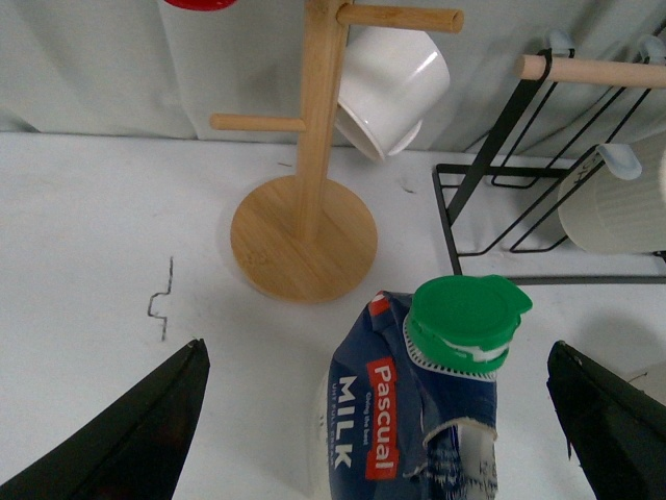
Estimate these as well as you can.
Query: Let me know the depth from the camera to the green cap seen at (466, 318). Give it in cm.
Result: Around 11.7 centimeters.
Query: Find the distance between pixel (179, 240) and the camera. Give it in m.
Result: It's about 0.355 meters away.
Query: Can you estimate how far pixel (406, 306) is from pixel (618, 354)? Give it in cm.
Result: It's about 31.0 centimeters.
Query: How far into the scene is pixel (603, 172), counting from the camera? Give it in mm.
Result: Approximately 276 millimeters.
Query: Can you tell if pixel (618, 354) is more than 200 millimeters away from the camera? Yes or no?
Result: yes
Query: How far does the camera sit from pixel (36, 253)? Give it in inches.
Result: 13.2 inches or so.
